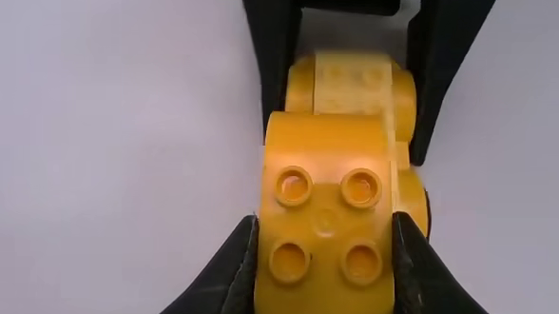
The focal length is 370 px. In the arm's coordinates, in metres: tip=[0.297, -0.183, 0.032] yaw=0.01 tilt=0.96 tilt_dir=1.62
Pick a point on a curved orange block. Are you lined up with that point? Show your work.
Curved orange block: at (323, 225)
Where the gripper would land, going straight down: (314, 238)
Gap right in the picture ~ 0.003 m
Gap up in the picture ~ 0.002 m
Picture right, in the arm's axes = (cos(yaw), sin(yaw)) = (cos(0.01), sin(0.01)) = (1.000, 0.010)
Picture up, in the arm's axes = (-sin(yaw), cos(yaw)) = (-0.010, 1.000)
Move = gap right * picture right + gap up * picture up = 0.003 * (1.000, 0.010) + 0.002 * (-0.010, 1.000) = (0.003, 0.002) m
Goal = tip + move = (0.297, -0.183) + (0.003, 0.002) = (0.300, -0.181) m
Distance to move = sqrt(0.003**2 + 0.002**2) = 0.004 m
Lined up (within 0.02 m)? 0.004 < 0.02, so yes
